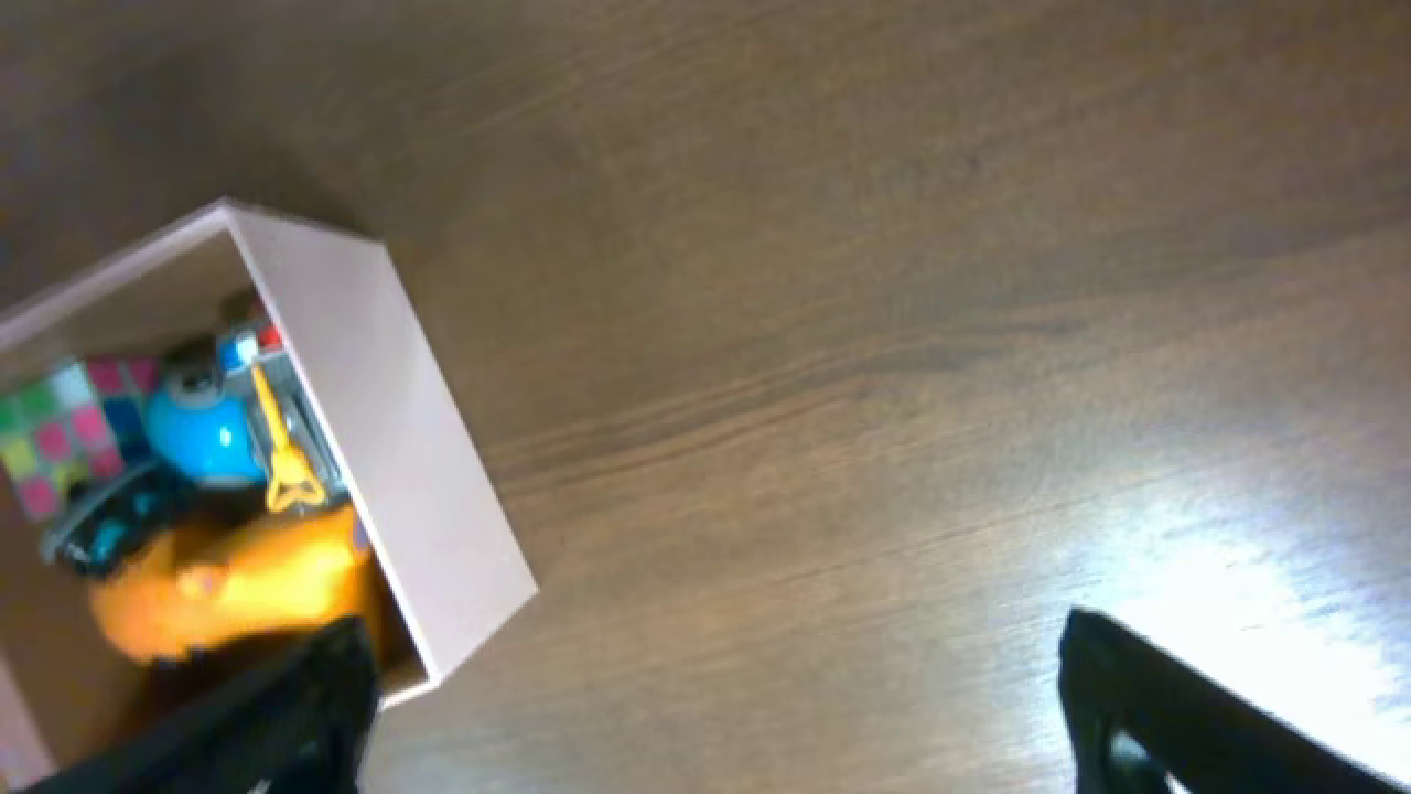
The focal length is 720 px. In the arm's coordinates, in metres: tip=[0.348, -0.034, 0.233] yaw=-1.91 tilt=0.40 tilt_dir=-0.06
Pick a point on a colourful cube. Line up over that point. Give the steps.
Colourful cube: pixel (71, 417)
Where the gripper would land: (761, 445)
Offset right in the picture: about -0.297 m
Offset up in the picture: about 0.011 m
Picture right, in the arm's axes = (cos(yaw), sin(yaw)) = (cos(-1.91), sin(-1.91)) = (-0.333, -0.943)
Picture up, in the arm's axes = (-sin(yaw), cos(yaw)) = (0.943, -0.333)
Move = offset right * picture right + offset up * picture up = -0.297 * (-0.333, -0.943) + 0.011 * (0.943, -0.333) = (0.109, 0.276) m
Goal = tip + move = (0.348, -0.034) + (0.109, 0.276) = (0.457, 0.242) m
Length of the move = sqrt(0.109^2 + 0.276^2) = 0.297 m
Lined up already (within 0.02 m)? 0.297 >= 0.02, so no
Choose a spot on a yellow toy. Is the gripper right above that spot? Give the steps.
Yellow toy: pixel (212, 587)
Where the gripper would land: (761, 445)
Offset right in the picture: about -0.226 m
Offset up in the picture: about -0.059 m
Picture right, in the arm's axes = (cos(yaw), sin(yaw)) = (cos(-1.91), sin(-1.91)) = (-0.333, -0.943)
Picture up, in the arm's axes = (-sin(yaw), cos(yaw)) = (0.943, -0.333)
Move = offset right * picture right + offset up * picture up = -0.226 * (-0.333, -0.943) + (-0.059) * (0.943, -0.333) = (0.020, 0.233) m
Goal = tip + move = (0.348, -0.034) + (0.020, 0.233) = (0.368, 0.199) m
Length of the move = sqrt(0.020^2 + 0.233^2) = 0.234 m
Lined up (within 0.02 m)? 0.234 >= 0.02, so no
